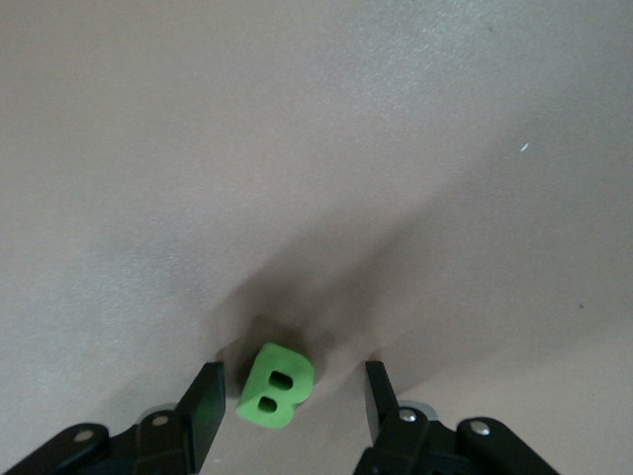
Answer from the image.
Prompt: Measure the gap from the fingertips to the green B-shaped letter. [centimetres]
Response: 1.3

